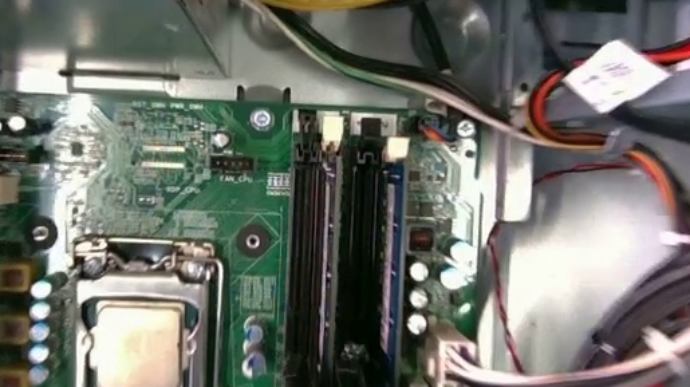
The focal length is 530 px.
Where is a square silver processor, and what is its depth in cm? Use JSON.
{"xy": [137, 355], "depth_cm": 18.3}
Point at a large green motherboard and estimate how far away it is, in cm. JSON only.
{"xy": [81, 259], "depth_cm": 18.5}
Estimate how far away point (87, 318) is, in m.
0.184
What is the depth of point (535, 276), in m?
0.207
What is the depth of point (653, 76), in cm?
11.1
